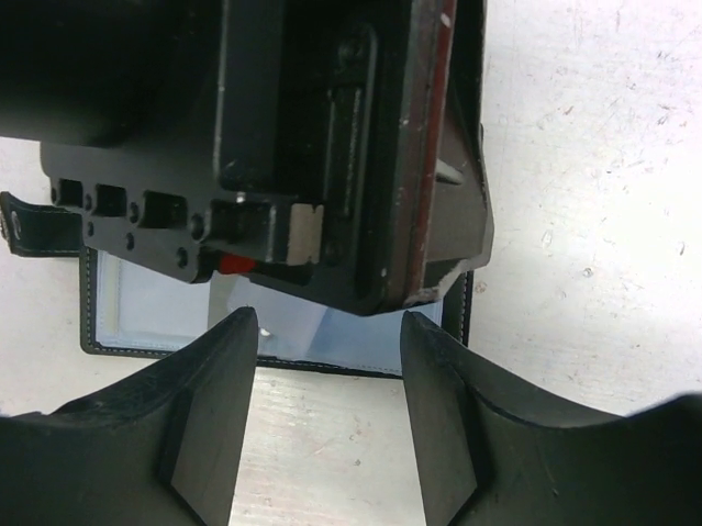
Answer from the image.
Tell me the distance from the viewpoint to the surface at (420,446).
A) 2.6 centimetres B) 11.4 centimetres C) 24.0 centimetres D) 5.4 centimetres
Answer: B
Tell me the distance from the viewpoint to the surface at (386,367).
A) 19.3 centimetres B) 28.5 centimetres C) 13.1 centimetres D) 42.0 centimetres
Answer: A
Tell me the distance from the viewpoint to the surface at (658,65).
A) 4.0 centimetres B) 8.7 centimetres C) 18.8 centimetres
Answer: C
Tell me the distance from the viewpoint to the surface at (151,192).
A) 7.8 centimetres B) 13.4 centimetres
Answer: A
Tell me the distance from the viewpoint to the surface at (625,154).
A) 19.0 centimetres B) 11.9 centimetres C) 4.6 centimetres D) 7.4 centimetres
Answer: A
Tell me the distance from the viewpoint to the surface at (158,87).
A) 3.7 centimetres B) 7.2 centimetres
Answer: B
